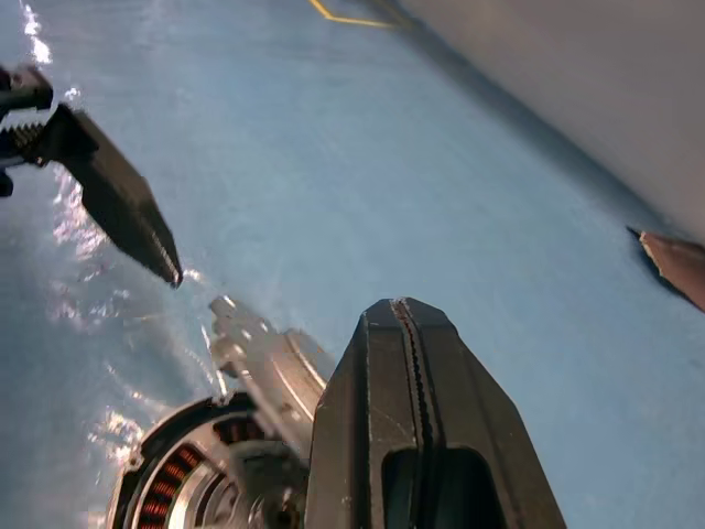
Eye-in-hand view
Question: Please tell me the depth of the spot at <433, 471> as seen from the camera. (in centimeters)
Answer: 6.3 cm

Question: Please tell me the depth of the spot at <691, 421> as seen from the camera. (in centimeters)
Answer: 29.6 cm

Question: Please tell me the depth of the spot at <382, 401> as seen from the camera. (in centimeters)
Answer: 6.6 cm

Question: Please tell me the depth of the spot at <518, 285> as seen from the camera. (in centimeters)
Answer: 34.8 cm

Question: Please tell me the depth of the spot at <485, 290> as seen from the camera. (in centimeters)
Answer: 33.1 cm

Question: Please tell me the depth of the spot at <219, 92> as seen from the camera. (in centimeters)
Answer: 43.9 cm

